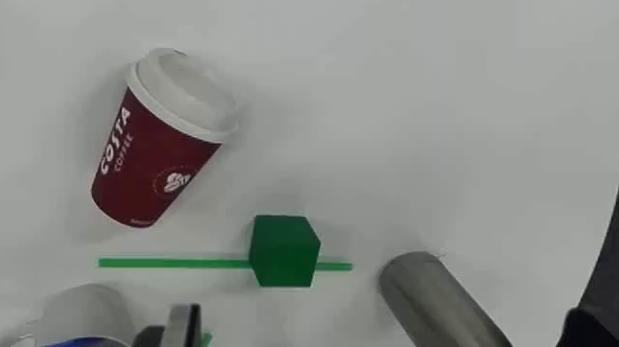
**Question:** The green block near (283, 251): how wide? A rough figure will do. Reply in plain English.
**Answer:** I'd put it at 0.06 m.

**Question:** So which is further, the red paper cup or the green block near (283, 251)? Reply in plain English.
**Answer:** That's the green block.

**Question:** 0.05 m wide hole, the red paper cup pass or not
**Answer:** no

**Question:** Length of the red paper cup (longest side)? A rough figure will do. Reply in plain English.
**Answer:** It's about 0.13 m long.

